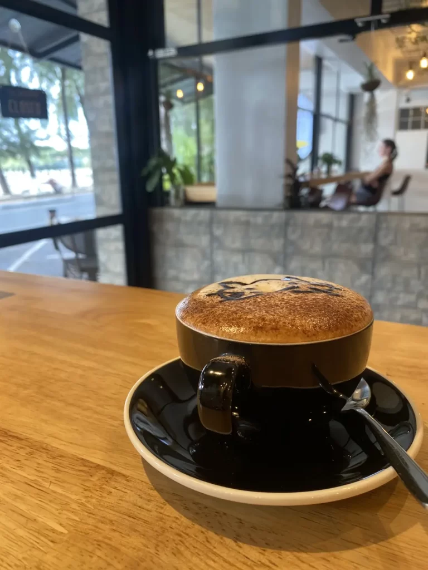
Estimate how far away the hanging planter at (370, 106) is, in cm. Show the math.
Endpoints: (373, 65), (366, 138)
Real span ≈ 35.6 cm
Span in the image = sqrt((373 - 366)^2 + (138 - 65)^2) = 73 px
Focal length ≈ 440 px
Distance = focal length * real span / span in the image = 440 * 35.6 / 73 = 214.6 cm
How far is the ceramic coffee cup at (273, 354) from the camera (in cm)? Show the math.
Endpoints: (177, 343), (371, 343)
Real span ≈ 13.5 cm
Span in the image = 371 - 177 = 194 px
Distance = focal length * real span / span in the image = 440 * 13.5 / 194 = 30.6 cm
